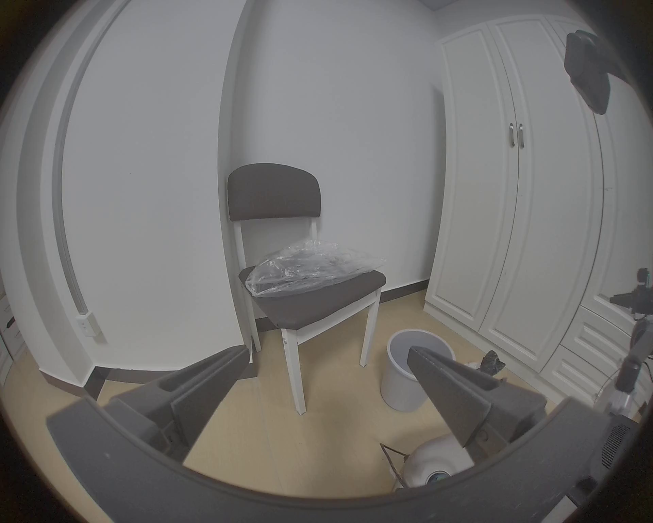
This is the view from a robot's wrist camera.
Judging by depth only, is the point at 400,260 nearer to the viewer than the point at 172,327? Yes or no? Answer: no
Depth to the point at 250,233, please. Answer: 71.1 centimeters
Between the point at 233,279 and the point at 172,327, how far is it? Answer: 27.5 centimeters
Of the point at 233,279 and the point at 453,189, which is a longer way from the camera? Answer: the point at 453,189
